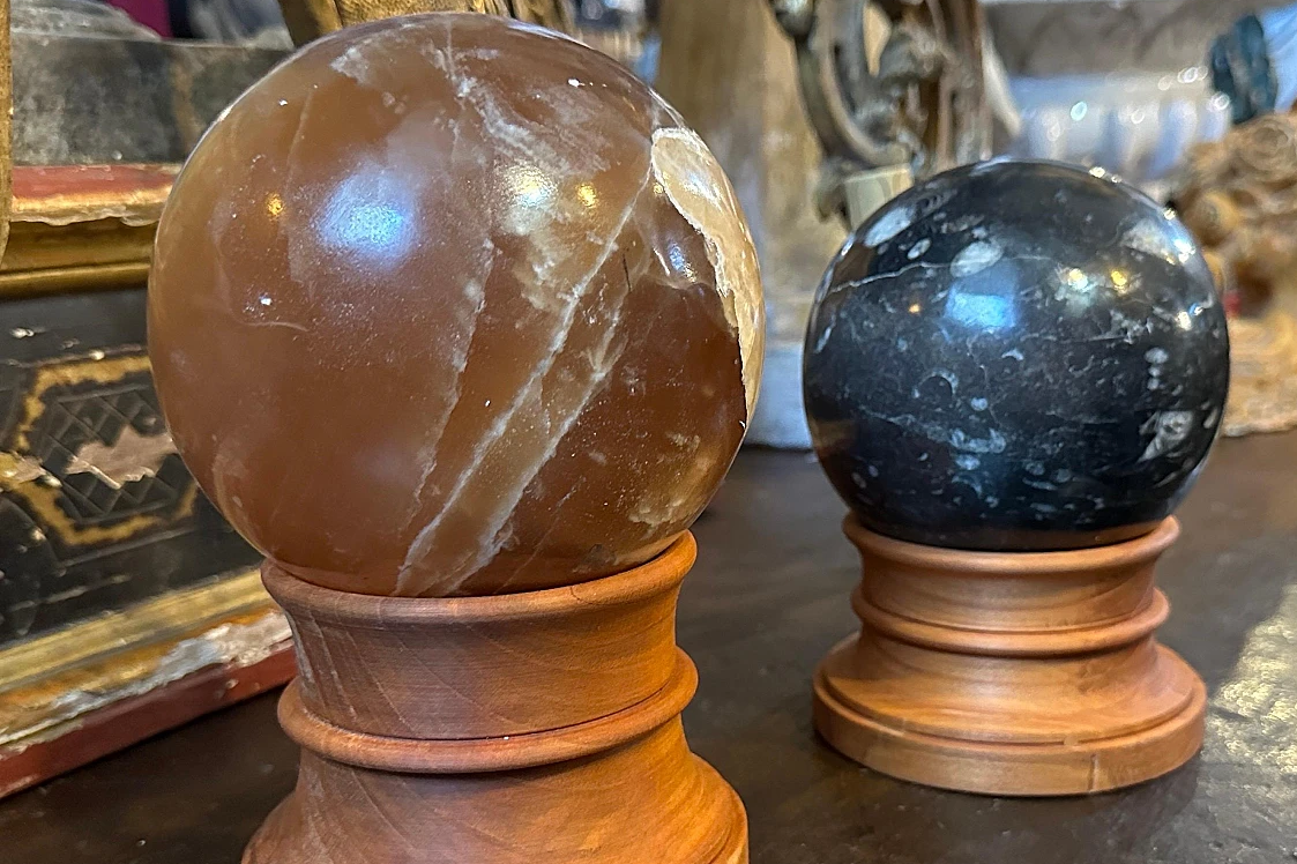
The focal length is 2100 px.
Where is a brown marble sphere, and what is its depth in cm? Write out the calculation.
Pixel: (455, 311)
Opposite edges: (154, 258), (758, 369)
Apparent size = sqrt((758 - 154)**2 + (369 - 258)**2) = 614 px
Real size ~ 12.3 cm
Distance from the camera = focal length * real size / apparent size = 2100 * 12.3 / 614 = 42.1 cm
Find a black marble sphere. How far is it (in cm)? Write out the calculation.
Pixel: (1018, 362)
Opposite edges: (807, 402), (1224, 320)
Apparent size = sqrt((1224 - 807)**2 + (402 - 320)**2) = 425 px
Real size ~ 10.7 cm
Distance from the camera = focal length * real size / apparent size = 2100 * 10.7 / 425 = 52.9 cm
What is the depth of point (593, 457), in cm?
42.8
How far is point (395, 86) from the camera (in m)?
0.423
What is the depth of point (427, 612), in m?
0.434
